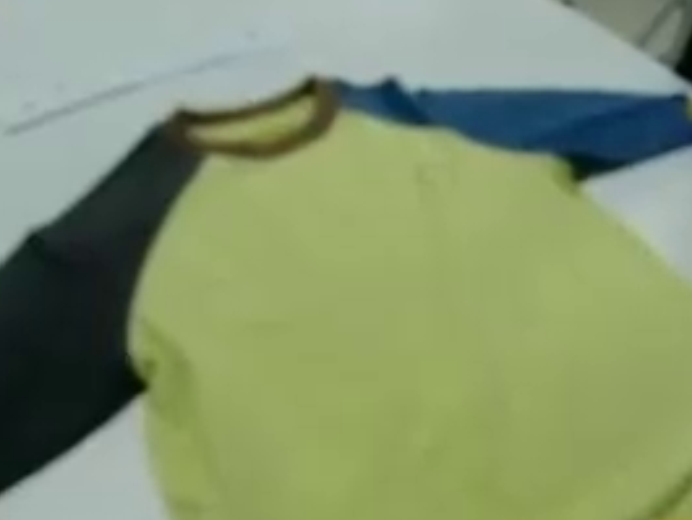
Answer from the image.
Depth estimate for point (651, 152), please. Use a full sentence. Seen from the camera, point (651, 152) lies at a depth of 45.6 cm.
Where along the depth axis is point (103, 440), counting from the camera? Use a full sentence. Point (103, 440) is at a depth of 23.7 cm.
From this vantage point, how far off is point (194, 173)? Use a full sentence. Relative to the camera, point (194, 173) sits at a depth of 36.4 cm.
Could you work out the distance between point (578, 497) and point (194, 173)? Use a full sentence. The straight-line distance between point (578, 497) and point (194, 173) is 30.5 cm.
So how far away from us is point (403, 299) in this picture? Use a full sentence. The camera depth at point (403, 299) is 30.8 cm.
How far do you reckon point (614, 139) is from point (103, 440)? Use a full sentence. The distance from point (614, 139) to point (103, 440) is 46.7 cm.
